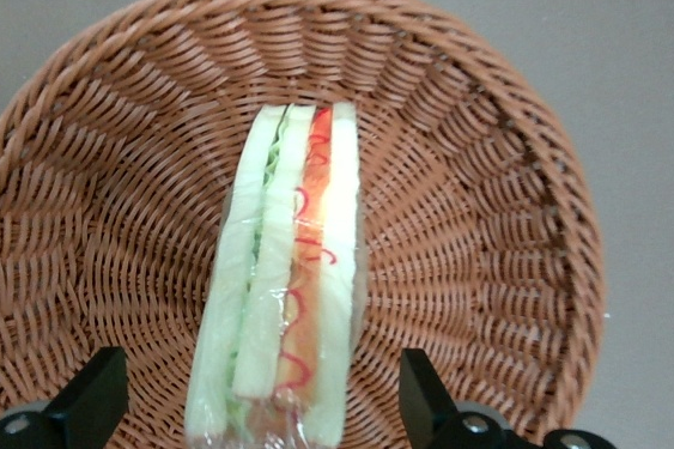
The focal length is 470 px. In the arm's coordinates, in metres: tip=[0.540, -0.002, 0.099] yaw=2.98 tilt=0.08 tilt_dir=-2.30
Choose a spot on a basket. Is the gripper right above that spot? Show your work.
Basket: pixel (99, 181)
Going straight down, the gripper lands at: (266, 354)
Error right in the image ≈ -0.087 m
Error up in the image ≈ 0.058 m
Image right, in the arm's axes = (cos(yaw), sin(yaw)) = (cos(2.98), sin(2.98)) = (-0.987, 0.161)
Image up, in the arm's axes = (-sin(yaw), cos(yaw)) = (-0.161, -0.987)
Move = error right × image right + error up × image up = -0.087 × (-0.987, 0.161) + 0.058 × (-0.161, -0.987) = (0.077, -0.071) m
New position = tip + move = (0.540, -0.002) + (0.077, -0.071) = (0.617, -0.073) m
Distance to move = √(0.077² + (-0.071)²) = 0.105 m
Lined up (within 0.02 m)? 0.105 ≥ 0.02, so no
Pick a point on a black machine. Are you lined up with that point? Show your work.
Black machine: pixel (47, 448)
Going straight down, the gripper lands at: (266, 354)
Error right in the image ≈ -0.043 m
Error up in the image ≈ 0.009 m (as if seen from straight overhead; perspective puts the point's pixel below the landing spot)
Image right, in the arm's axes = (cos(yaw), sin(yaw)) = (cos(2.98), sin(2.98)) = (-0.987, 0.161)
Image up, in the arm's axes = (-sin(yaw), cos(yaw)) = (-0.161, -0.987)
Move = error right × image right + error up × image up = -0.043 × (-0.987, 0.161) + 0.009 × (-0.161, -0.987) = (0.041, -0.016) m
New position = tip + move = (0.540, -0.002) + (0.041, -0.016) = (0.581, -0.018) m
Distance to move = √(0.041² + (-0.016)²) = 0.044 m
Lined up (within 0.02 m)? 0.044 ≥ 0.02, so no
